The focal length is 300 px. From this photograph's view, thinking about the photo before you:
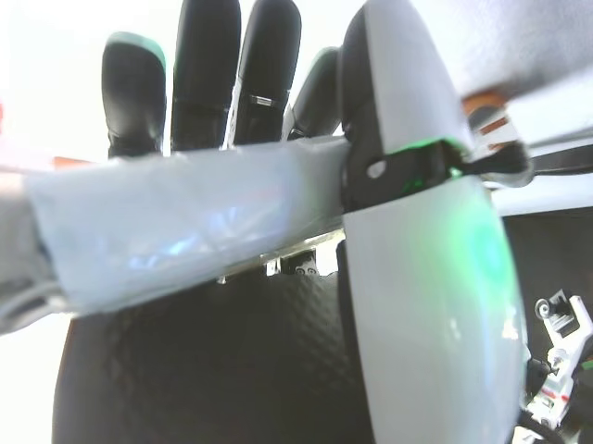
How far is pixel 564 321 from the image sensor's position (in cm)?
34.2

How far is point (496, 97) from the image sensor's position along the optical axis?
0.161 meters
